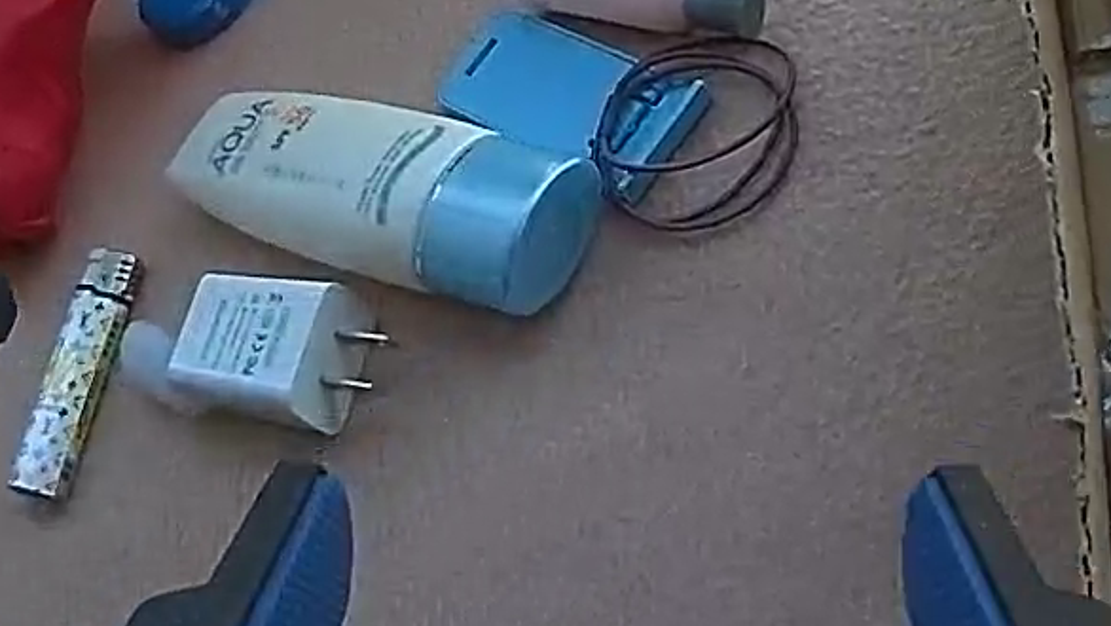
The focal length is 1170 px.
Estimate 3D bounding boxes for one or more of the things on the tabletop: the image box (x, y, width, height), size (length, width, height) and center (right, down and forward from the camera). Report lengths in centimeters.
1. small white bottle: [167, 93, 436, 222]; [12.8, 4.2, 2.8]; [-4.7, -2.8, 29.7] cm
2. white power adapter: [118, 273, 271, 163]; [8.0, 3.4, 2.2]; [-8.0, 1.2, 29.6] cm

